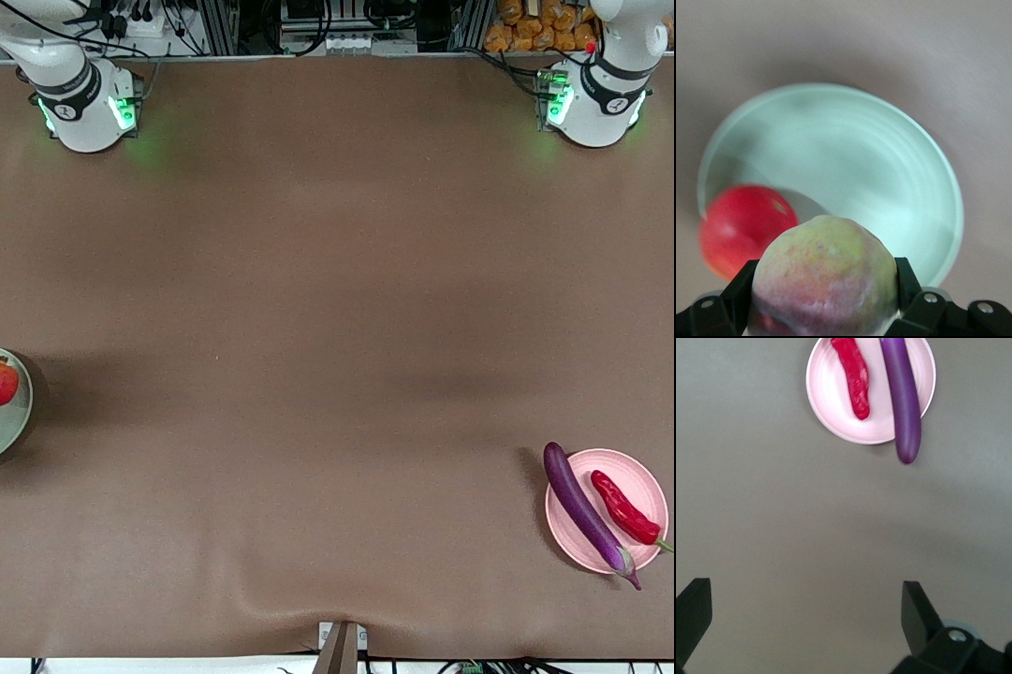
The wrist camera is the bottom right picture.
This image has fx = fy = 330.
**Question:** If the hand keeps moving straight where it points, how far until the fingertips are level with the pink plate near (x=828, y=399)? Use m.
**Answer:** 0.37 m.

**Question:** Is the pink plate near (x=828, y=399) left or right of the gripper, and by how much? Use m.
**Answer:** Right: 0.01 m.

